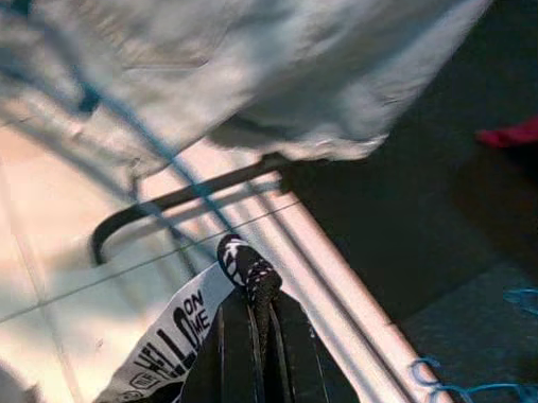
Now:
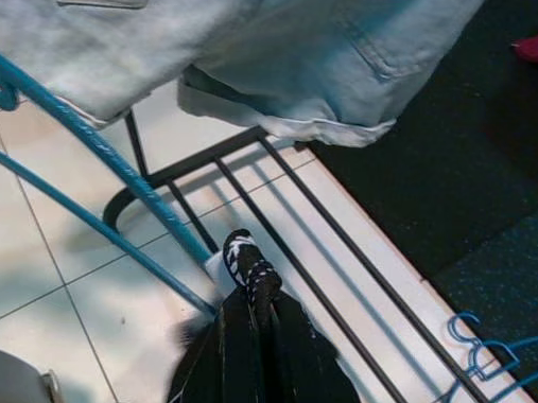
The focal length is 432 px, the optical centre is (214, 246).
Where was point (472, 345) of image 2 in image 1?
[433, 388]
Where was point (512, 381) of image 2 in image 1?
out of view
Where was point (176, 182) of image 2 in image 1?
[165, 213]
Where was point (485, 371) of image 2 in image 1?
out of view
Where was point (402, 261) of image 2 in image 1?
[372, 305]
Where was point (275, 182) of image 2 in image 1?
[259, 221]
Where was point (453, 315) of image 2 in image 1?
[417, 359]
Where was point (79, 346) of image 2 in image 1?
[52, 367]
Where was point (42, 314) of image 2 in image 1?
[20, 331]
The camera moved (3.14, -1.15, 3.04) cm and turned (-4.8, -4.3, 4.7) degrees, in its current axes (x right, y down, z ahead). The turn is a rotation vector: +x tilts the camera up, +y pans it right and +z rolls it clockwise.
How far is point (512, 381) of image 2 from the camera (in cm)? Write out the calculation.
In image 1: out of view, so can't triangulate
Depth ≈ 70.5 cm
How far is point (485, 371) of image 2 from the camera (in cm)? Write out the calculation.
In image 1: out of view, so can't triangulate
Depth ≈ 71.5 cm
